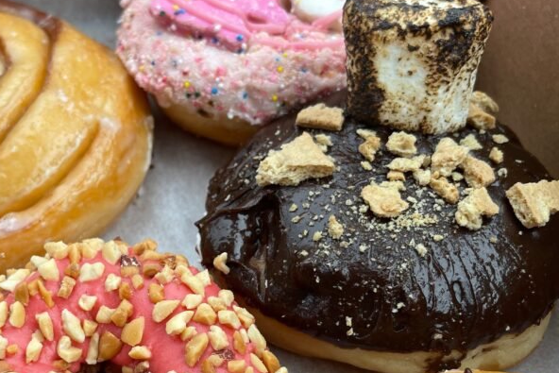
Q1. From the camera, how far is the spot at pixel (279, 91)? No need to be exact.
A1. 35cm.

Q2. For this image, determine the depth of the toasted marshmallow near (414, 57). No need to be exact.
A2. 32cm.

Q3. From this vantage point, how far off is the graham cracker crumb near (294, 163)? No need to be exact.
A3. 32cm.

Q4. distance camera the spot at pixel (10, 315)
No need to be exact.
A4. 30cm.

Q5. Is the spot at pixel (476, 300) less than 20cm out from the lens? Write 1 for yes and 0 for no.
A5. 0

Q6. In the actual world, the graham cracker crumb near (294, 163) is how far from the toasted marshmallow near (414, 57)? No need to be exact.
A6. 4cm.

